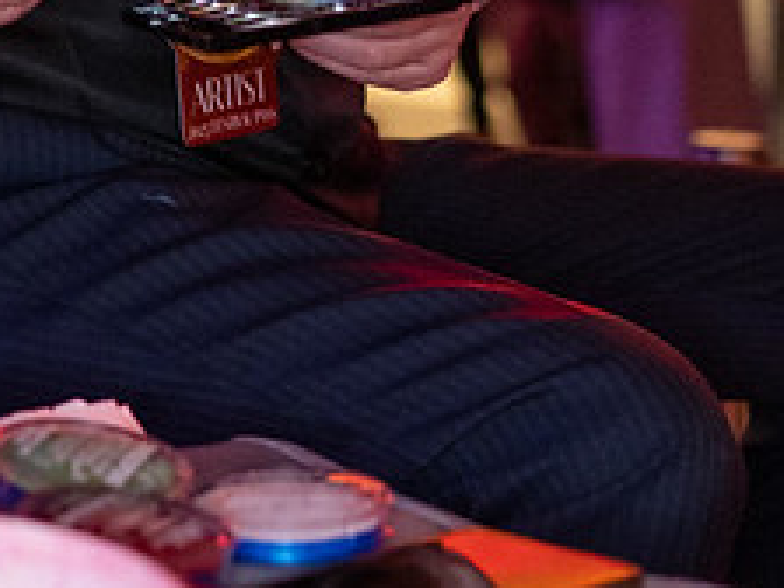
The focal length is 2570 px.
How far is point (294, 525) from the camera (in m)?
0.98
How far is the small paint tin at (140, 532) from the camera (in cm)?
95.9
